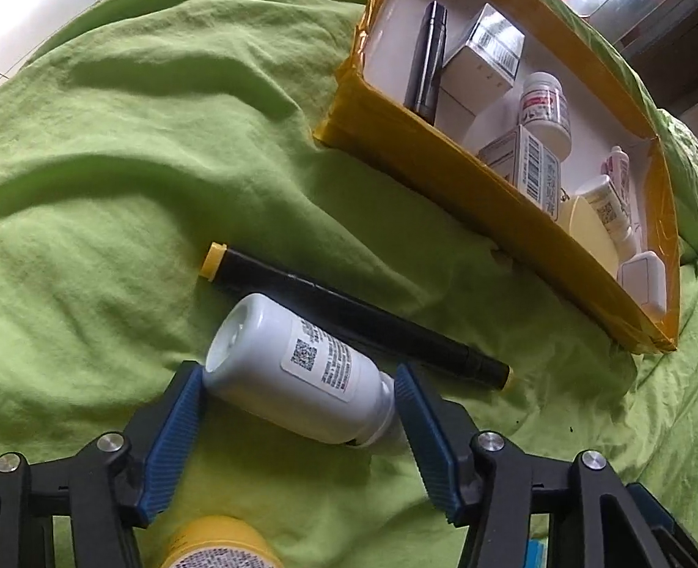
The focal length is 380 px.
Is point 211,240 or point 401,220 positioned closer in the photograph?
point 211,240

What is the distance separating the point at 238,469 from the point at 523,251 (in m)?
0.159

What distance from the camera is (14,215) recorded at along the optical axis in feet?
0.277

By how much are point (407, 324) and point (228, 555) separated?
3.94 inches

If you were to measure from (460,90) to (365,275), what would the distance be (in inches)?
4.98

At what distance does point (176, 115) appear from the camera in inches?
4.68

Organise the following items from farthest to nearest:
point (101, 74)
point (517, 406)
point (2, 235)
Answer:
point (517, 406) > point (101, 74) > point (2, 235)

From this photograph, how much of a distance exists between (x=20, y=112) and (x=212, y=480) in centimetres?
16.1

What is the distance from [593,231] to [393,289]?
0.145 meters

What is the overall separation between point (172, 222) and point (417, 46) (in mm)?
171

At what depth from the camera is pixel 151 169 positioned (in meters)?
0.104

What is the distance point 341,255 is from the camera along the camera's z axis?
135 millimetres

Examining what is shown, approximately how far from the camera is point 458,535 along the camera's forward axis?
5.60 inches

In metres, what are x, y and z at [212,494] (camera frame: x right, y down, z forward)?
(-0.043, 0.070, 0.104)

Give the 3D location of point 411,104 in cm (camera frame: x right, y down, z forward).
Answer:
(3.2, -8.4, 16.3)

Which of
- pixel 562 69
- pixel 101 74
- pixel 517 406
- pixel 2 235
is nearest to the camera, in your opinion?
pixel 2 235

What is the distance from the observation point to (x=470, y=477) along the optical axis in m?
0.071

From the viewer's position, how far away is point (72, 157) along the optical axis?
0.093 meters

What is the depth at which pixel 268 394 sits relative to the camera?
0.095m

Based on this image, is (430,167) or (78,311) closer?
(78,311)

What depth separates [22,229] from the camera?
0.270ft

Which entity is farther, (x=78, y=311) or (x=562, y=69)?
(x=562, y=69)

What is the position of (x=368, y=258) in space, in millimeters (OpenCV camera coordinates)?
(7, -9, 140)
